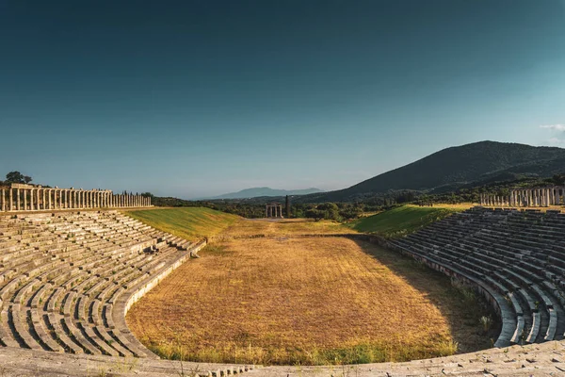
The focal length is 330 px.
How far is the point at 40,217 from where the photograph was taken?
2141 cm

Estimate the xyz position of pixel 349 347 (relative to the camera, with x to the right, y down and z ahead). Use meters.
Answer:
(2.27, 5.34, 11.19)

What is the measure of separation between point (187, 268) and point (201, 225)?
900 inches

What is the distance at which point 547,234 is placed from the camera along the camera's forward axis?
1948cm

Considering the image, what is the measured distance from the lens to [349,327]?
12898 mm

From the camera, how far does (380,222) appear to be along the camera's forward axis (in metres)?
48.2

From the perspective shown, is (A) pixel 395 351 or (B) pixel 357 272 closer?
(A) pixel 395 351

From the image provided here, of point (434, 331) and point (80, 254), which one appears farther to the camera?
point (80, 254)

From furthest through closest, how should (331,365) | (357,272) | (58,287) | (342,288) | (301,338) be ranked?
(357,272), (342,288), (58,287), (301,338), (331,365)

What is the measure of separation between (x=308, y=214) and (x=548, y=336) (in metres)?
67.6

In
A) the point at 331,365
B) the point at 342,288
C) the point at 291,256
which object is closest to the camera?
the point at 331,365

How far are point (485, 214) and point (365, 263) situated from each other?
12323mm

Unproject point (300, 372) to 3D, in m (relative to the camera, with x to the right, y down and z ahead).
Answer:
(0.43, 4.27, 7.71)

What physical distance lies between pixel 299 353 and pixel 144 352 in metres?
4.84

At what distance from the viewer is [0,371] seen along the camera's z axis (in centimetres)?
657

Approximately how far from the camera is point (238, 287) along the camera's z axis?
18719 mm

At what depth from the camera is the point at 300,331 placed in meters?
12.6

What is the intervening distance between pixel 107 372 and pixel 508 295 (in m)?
15.2

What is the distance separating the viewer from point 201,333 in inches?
494

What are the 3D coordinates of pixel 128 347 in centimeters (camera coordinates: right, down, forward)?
(-477, 492, 1030)

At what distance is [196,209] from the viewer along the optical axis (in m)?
62.1

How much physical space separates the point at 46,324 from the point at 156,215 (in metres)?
30.1

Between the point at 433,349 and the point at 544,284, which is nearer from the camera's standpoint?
the point at 433,349
